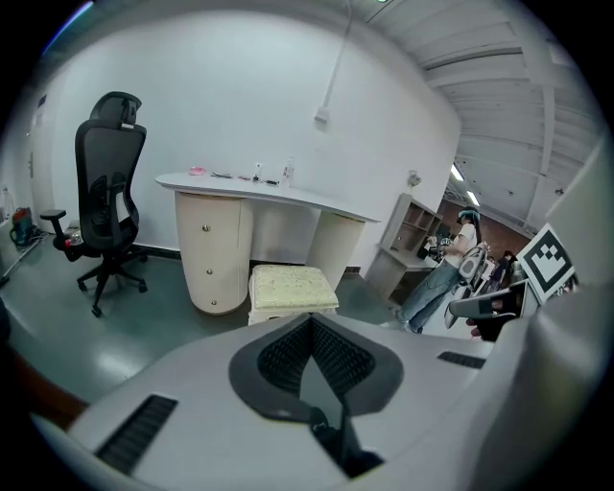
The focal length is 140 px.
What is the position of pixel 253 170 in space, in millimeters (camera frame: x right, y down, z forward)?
(-345, -476, 836)

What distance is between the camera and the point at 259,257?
3.805 feet

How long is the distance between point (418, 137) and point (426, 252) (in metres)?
1.22

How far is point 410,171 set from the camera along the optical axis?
1136 millimetres

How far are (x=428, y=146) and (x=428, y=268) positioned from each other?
1279 millimetres

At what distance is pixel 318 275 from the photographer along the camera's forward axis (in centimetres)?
68.0

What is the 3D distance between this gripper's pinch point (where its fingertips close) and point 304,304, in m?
0.44

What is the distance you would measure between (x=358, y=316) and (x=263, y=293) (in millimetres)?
837

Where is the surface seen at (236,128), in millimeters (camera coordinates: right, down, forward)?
(-433, -704, 690)

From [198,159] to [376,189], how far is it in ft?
4.43

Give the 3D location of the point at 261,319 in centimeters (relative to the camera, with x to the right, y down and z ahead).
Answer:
(-16.9, 27.7, 48.1)

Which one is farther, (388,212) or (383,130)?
(388,212)

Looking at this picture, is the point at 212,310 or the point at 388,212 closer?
the point at 212,310

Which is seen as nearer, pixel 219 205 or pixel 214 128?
pixel 219 205

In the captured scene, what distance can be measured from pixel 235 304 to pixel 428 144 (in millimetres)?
2176

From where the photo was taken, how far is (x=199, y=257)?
52.3 cm

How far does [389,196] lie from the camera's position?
3.962 ft

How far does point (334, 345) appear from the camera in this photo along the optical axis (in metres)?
0.08

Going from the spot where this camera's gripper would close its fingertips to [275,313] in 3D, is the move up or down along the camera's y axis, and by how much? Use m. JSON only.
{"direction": "down", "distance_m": 0.193}

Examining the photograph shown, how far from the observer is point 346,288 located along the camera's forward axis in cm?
127.7

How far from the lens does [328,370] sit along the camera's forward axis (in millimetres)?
82

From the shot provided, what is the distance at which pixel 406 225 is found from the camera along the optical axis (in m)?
1.33

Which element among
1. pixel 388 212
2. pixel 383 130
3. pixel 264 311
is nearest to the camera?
pixel 264 311

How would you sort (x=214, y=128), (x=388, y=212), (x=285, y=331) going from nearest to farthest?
(x=285, y=331)
(x=214, y=128)
(x=388, y=212)

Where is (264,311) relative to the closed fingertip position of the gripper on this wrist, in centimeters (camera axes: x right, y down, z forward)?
(-15.7, 17.7, 35.0)

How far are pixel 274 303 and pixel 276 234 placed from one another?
701 millimetres

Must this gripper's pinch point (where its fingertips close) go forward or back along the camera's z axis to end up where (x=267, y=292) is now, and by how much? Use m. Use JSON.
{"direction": "forward", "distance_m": 0.391}
